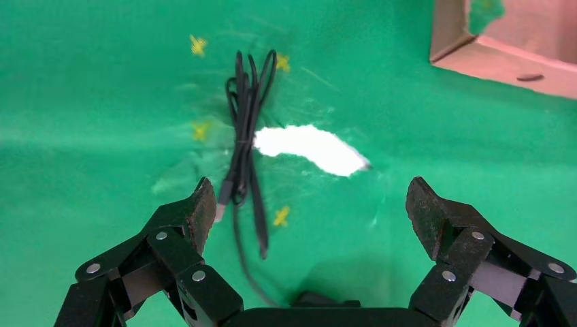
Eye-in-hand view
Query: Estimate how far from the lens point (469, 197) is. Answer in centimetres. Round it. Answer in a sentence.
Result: Seen from the camera, point (469, 197) lies at a depth of 24 centimetres.
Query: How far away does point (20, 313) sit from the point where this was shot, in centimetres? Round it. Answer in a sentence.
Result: Relative to the camera, point (20, 313) sits at a depth of 18 centimetres.
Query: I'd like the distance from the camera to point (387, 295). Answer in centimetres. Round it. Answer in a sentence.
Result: Looking through the camera, point (387, 295) is about 23 centimetres away.
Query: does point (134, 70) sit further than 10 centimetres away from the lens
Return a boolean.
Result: True
